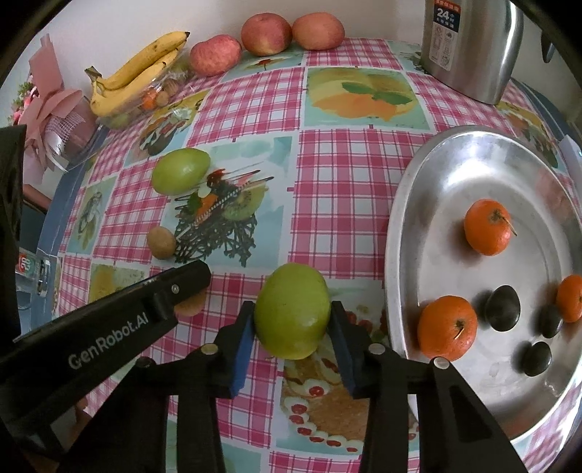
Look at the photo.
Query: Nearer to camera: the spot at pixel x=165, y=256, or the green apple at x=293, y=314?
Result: The green apple at x=293, y=314, by the look of it.
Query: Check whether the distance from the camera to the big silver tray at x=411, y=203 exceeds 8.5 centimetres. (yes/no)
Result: Yes.
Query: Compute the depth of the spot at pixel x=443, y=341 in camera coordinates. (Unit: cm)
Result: That's 8.4 centimetres.
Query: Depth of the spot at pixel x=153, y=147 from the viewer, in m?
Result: The spot at pixel x=153, y=147 sits about 0.218 metres away.
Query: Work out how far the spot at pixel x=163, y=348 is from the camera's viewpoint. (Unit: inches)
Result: Roughly 5.6 inches.
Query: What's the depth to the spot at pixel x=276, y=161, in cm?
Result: 16.8 centimetres or so.
